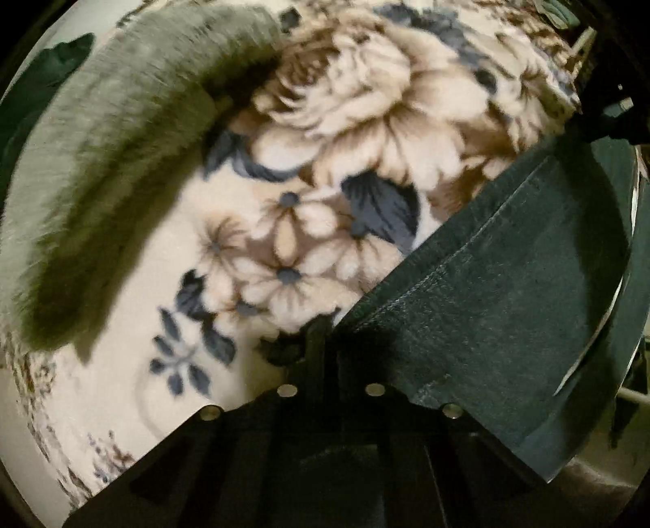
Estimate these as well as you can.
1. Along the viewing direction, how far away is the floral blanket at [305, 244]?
Roughly 146 millimeters.
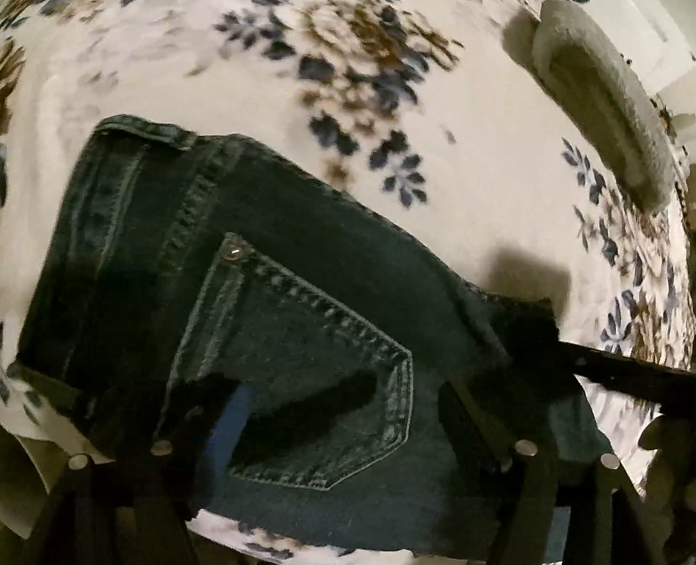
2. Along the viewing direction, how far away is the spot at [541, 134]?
Roughly 232 millimeters.
